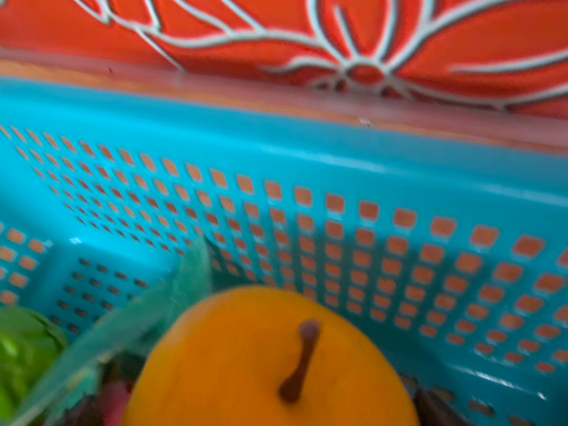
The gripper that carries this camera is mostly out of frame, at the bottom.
**Question:** how far do my fingers have to go to hit the teal basket at <558, 288>, each way
Give it in centimetres. Reply in plain English.
**Answer:** 9.0 centimetres to the right, 2.1 centimetres up and 2.0 centimetres forward in the gripper frame.

